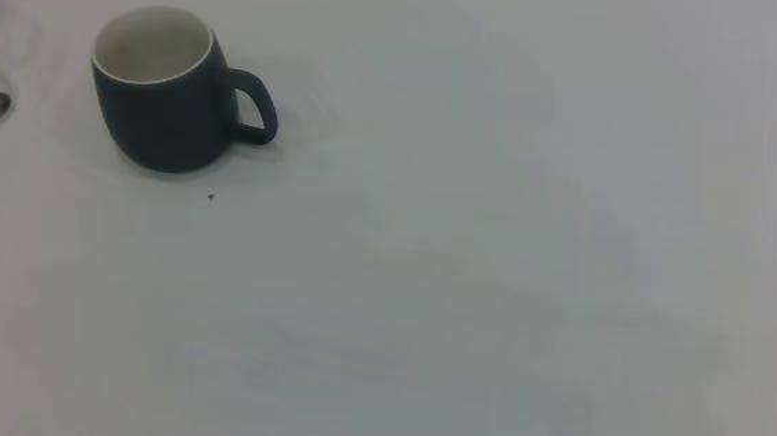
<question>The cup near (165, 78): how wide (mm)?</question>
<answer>90 mm</answer>
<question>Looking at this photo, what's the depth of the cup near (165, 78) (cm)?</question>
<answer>55.8 cm</answer>
